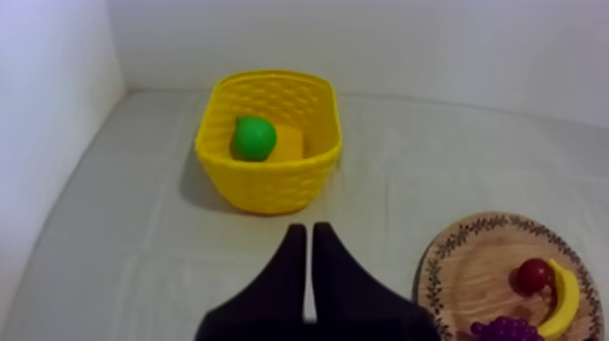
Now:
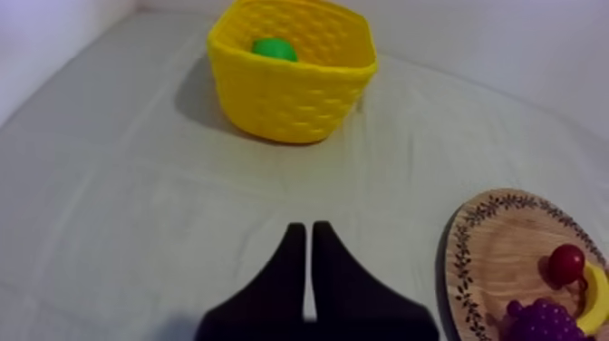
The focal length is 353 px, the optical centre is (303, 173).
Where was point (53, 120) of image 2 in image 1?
[82, 223]
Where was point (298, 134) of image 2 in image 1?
[287, 206]
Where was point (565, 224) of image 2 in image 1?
[536, 233]
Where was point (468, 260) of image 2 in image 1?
[440, 289]
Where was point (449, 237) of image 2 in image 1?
[422, 272]
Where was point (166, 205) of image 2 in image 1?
[193, 287]
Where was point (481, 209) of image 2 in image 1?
[451, 240]
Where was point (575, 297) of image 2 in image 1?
[547, 300]
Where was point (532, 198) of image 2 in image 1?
[502, 216]
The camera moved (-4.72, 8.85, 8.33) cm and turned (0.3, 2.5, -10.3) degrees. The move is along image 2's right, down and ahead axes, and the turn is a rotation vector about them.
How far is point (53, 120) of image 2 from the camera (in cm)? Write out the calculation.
Same point in image 1: (82, 223)
Lens distortion: too large to triangulate
Depth by eye ~ 38.2 cm
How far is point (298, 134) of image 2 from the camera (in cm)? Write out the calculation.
Same point in image 1: (287, 206)
Lens distortion: small
Corrected for the turn = (287, 206) rotated by (-0.3, -2.5, 10.3) degrees = (266, 203)
Shift in y = 203 - 134 = 69 px
Pixels from centre = 203 - 173 = 30 px
Depth = (focal length * move down - pixels from centre * move ahead) / shift = (353 * 8.85 - 30 * 8.33) / 69 = (3124.05 - 249.9) / 69 = 2874.15 / 69 = 41.7 cm
